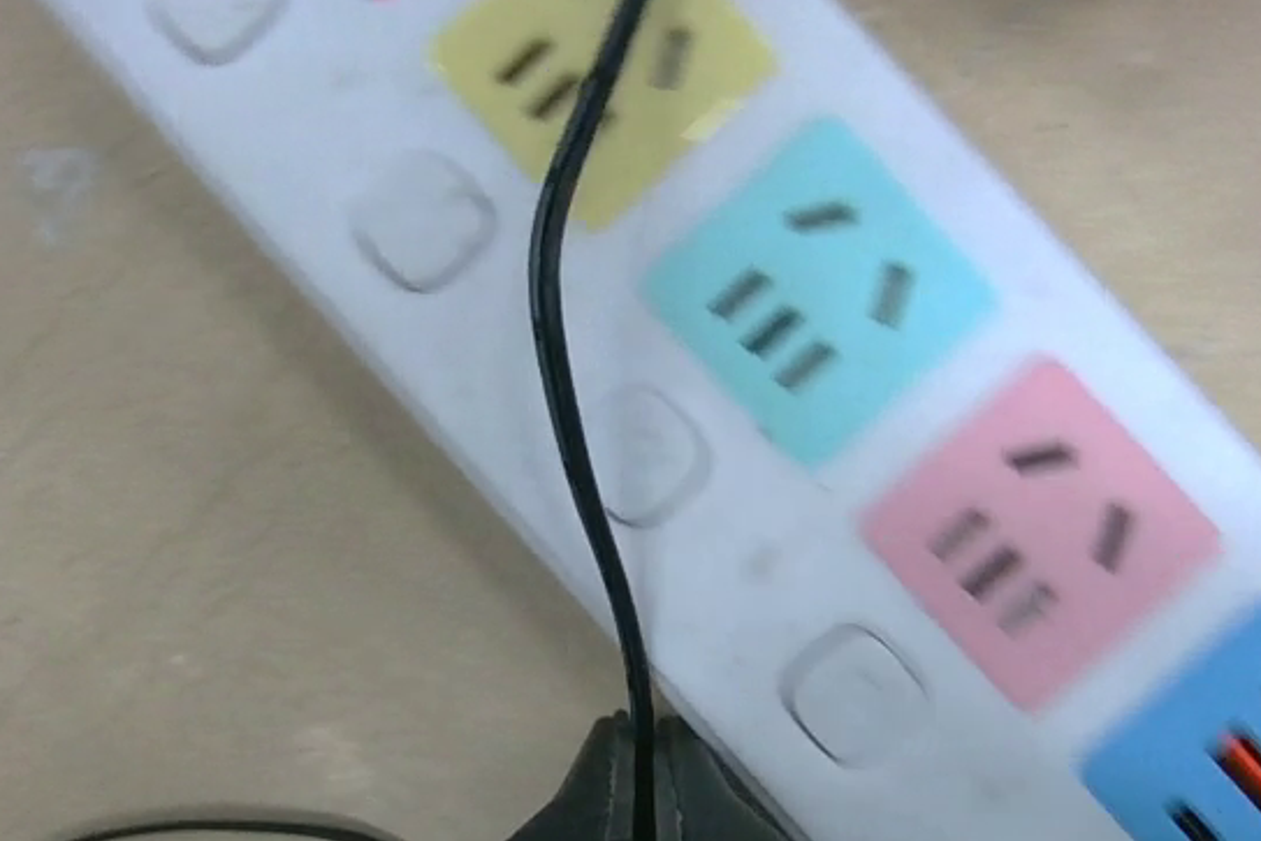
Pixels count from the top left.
Sweeping your gaze up the frame from its lower edge, which would you notice first, the blue cube socket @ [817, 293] or the white power strip?
the white power strip

If the white power strip were knocked straight sideways toward the farther of the photo's left and right edges, which edge would it head for, right or left?
left

Would the white power strip sit on the right once the photo is rotated through 180 degrees?
no

